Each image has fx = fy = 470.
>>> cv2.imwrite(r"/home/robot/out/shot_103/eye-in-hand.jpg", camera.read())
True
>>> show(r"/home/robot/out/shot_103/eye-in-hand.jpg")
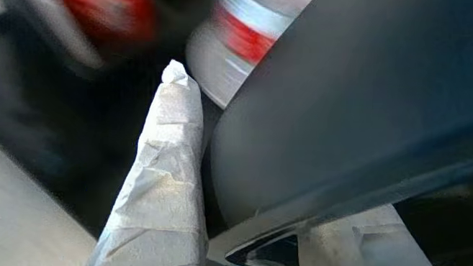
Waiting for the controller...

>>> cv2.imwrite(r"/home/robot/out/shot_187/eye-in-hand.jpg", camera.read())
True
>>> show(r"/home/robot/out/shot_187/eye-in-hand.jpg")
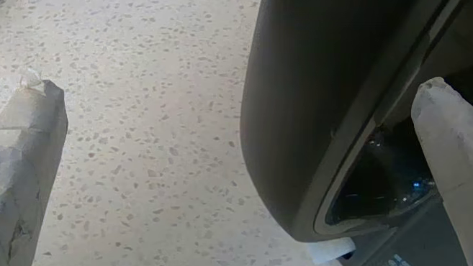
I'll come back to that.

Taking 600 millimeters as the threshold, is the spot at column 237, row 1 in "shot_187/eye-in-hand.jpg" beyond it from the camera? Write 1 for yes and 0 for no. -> 0
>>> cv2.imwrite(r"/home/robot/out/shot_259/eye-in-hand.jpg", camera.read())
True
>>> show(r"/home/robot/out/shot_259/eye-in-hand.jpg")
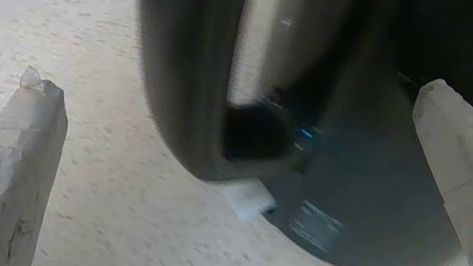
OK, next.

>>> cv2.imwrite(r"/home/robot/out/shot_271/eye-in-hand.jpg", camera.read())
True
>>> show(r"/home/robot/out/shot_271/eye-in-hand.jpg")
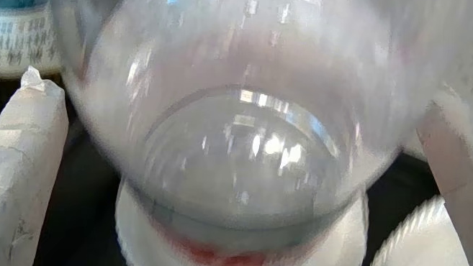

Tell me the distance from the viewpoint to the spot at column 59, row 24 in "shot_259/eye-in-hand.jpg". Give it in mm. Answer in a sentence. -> The z-distance from the camera to the spot at column 59, row 24 in "shot_259/eye-in-hand.jpg" is 294 millimeters.
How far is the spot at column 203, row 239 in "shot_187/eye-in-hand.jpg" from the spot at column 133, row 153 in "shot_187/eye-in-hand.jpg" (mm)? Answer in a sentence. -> The straight-line distance between the spot at column 203, row 239 in "shot_187/eye-in-hand.jpg" and the spot at column 133, row 153 in "shot_187/eye-in-hand.jpg" is 57 millimeters.
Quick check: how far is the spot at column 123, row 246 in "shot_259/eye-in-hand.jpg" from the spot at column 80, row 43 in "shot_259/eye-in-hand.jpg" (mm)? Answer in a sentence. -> The actual distance between the spot at column 123, row 246 in "shot_259/eye-in-hand.jpg" and the spot at column 80, row 43 in "shot_259/eye-in-hand.jpg" is close to 140 millimeters.
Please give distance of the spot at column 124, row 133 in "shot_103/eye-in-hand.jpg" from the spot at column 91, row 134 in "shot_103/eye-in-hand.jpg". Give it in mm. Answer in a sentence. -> In the real scene, the spot at column 124, row 133 in "shot_103/eye-in-hand.jpg" and the spot at column 91, row 134 in "shot_103/eye-in-hand.jpg" are separated by 24 millimeters, point to point.
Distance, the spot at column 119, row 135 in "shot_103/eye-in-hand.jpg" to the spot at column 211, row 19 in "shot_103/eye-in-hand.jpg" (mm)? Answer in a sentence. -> From the spot at column 119, row 135 in "shot_103/eye-in-hand.jpg" to the spot at column 211, row 19 in "shot_103/eye-in-hand.jpg" it is 114 millimeters.
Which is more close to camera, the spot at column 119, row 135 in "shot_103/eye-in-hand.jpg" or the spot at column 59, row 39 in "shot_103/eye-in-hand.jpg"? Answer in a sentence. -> Of the spot at column 119, row 135 in "shot_103/eye-in-hand.jpg" and the spot at column 59, row 39 in "shot_103/eye-in-hand.jpg", the lower depth value goes to the spot at column 59, row 39 in "shot_103/eye-in-hand.jpg".
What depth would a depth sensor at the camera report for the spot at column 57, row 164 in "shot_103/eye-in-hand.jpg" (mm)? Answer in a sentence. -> The camera's distance to the spot at column 57, row 164 in "shot_103/eye-in-hand.jpg" comes out to 315 millimeters.
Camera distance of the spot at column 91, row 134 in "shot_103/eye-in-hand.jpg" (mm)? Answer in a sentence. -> The range from the camera to the spot at column 91, row 134 in "shot_103/eye-in-hand.jpg" is 329 millimeters.
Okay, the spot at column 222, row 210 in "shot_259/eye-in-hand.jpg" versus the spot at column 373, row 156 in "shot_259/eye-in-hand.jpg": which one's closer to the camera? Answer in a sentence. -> Comparing the spot at column 222, row 210 in "shot_259/eye-in-hand.jpg" with the spot at column 373, row 156 in "shot_259/eye-in-hand.jpg", the nearer to the camera is the spot at column 373, row 156 in "shot_259/eye-in-hand.jpg".
